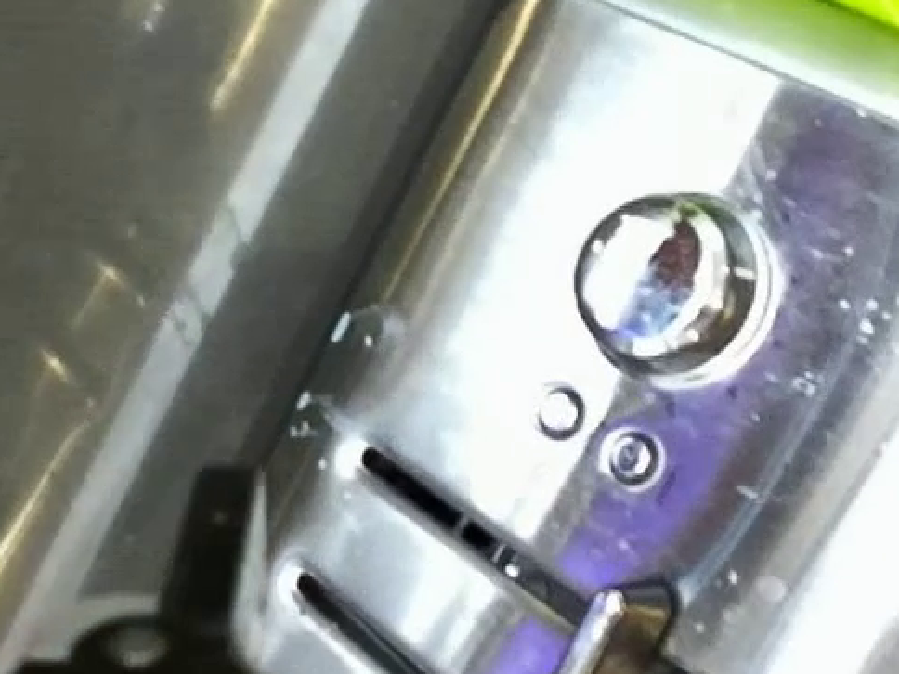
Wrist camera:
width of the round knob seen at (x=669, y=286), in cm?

Something like 3.5 cm.

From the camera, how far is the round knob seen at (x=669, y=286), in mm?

Its depth is about 261 mm.

